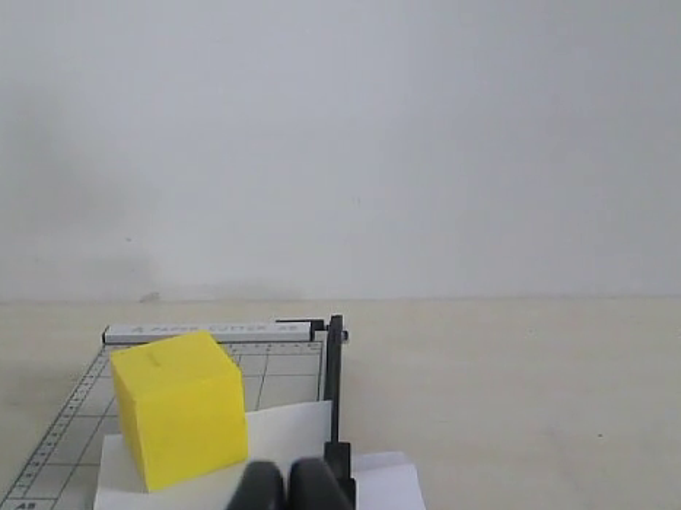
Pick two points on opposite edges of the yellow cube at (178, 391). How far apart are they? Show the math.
Physical size ≈ 8.3 cm
Opposite edges: (165, 338), (199, 476)
Size in the image = √((199 − 165)² + (476 − 338)²) = 142 px
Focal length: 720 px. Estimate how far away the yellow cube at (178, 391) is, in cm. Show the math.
Depth = focal length × physical size ÷ size in the image = 720 × 8.3 ÷ 142 = 42.1 cm
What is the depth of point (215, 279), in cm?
70.8
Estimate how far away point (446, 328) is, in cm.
63.7
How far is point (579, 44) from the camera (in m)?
0.576
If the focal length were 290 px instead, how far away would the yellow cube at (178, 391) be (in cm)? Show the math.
Depth = focal length × physical size ÷ size in the image = 290 × 8.3 ÷ 142 = 17.0 cm
